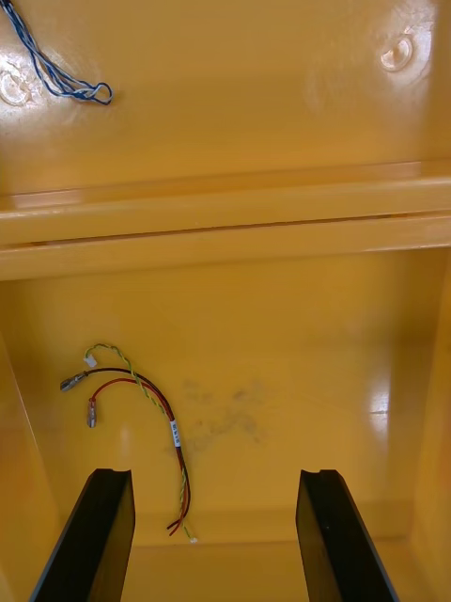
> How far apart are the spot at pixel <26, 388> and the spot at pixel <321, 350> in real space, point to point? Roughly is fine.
Close to 21 cm.
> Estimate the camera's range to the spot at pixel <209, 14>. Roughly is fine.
About 19 cm.
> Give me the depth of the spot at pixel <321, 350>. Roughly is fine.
Roughly 26 cm from the viewpoint.
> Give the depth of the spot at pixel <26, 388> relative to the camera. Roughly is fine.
That's 27 cm.
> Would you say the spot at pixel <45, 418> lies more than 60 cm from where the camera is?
no
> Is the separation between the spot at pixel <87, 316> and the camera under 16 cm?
no
